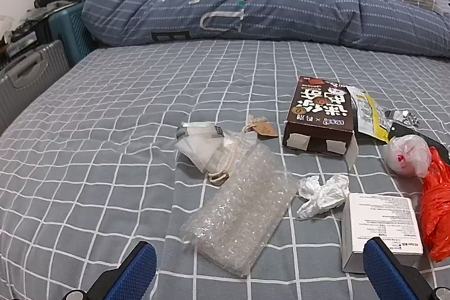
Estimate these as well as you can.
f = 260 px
**Which side of the image centre is crowded by the white tissue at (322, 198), right or left?**
Right

**A puck slides from the brown snack box at (319, 121) horizontally toward the right border of the image. Will it go over the image's central vertical line?**
No

